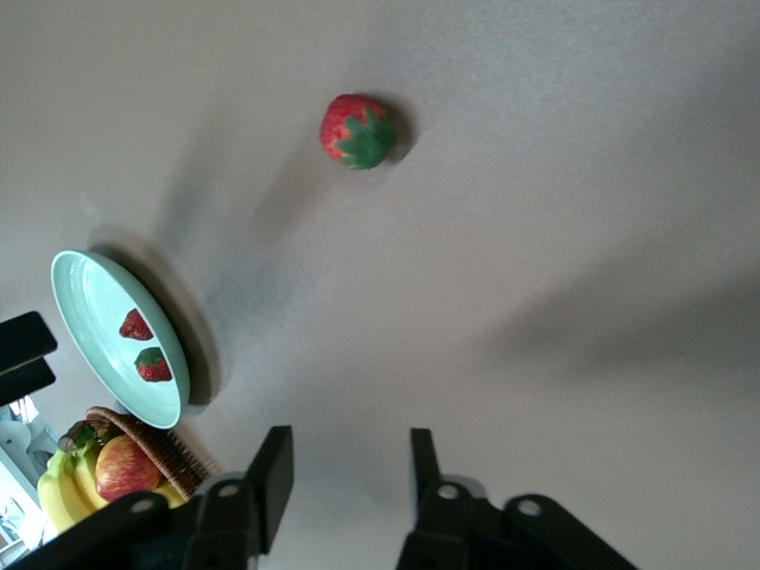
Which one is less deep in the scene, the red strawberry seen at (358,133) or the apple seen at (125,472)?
Looks like the red strawberry.
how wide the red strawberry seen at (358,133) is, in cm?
I'd say 3.2 cm.
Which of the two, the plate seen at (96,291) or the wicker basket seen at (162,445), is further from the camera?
My answer is the wicker basket.
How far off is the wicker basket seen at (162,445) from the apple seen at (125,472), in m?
roughly 0.043 m
